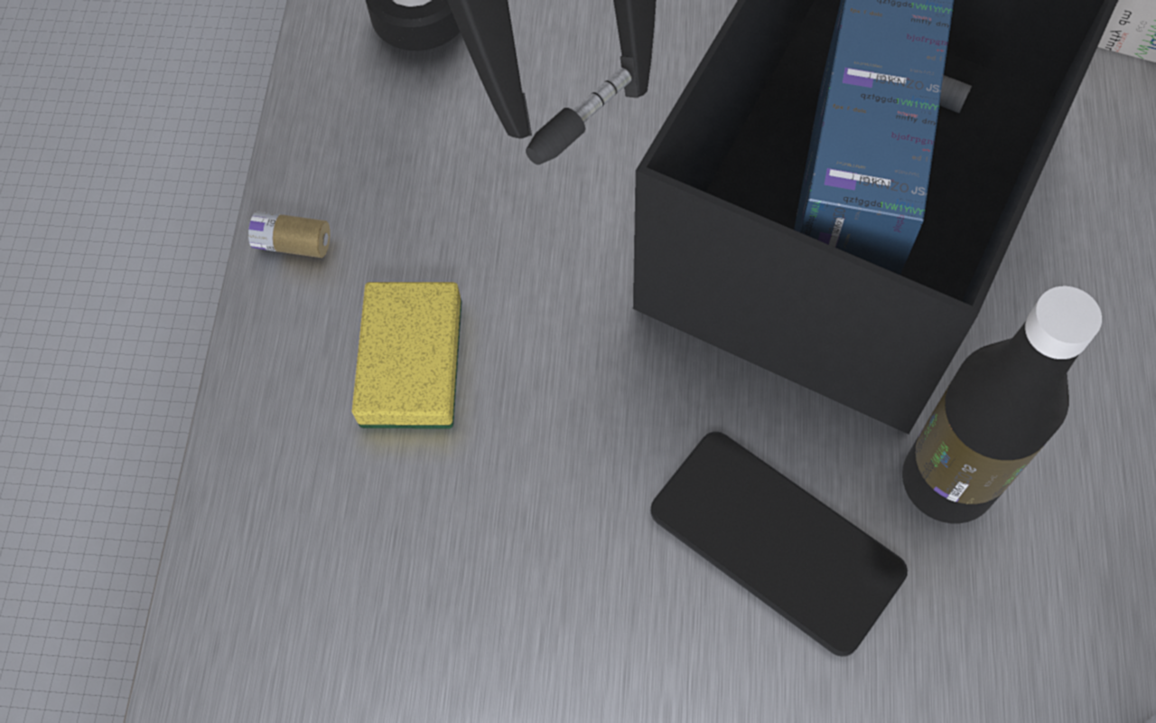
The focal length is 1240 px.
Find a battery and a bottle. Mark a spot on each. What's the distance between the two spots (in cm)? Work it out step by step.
Battery: pixel (289, 234), depth ≈ 85.2 cm
Bottle: pixel (1000, 410), depth ≈ 63.9 cm
Difference in the image plane ≈ 43.0 cm
Depth difference = 85.2 - 63.9 = 21.3 cm
Total distance = √(difference in the image plane² + depth difference²) = √(43.0² + 21.3²) = 48.0 cm
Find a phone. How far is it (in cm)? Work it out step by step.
Position in the image: (779, 542)
Edge pixels: (677, 470), (880, 615)
Size in the image = √((880 - 677)² + (615 - 470)²) = 249 px
True size ≈ 15.1 cm
Distance from the camera = focal length · true size / size in the image = 1240 · 15.1 / 249 = 75.2 cm
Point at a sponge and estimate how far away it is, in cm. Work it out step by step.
Position in the image: (407, 355)
Edge pixels: (402, 427), (411, 282)
Size in the image = √((411 - 402)² + (427 - 282)²) = 145 px
True size ≈ 9.9 cm
Distance from the camera = focal length · true size / size in the image = 1240 · 9.9 / 145 = 84.7 cm
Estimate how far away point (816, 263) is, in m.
0.682
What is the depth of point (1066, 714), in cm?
72.7
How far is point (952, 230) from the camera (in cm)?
86.1
